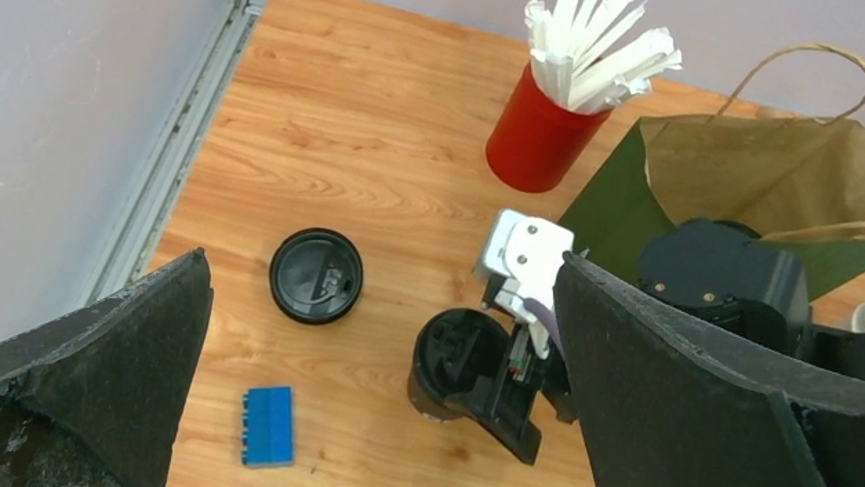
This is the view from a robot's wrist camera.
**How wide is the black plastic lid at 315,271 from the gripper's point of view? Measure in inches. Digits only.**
4

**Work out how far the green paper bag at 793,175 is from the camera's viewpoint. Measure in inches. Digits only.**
22

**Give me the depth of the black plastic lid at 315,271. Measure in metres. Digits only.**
0.60

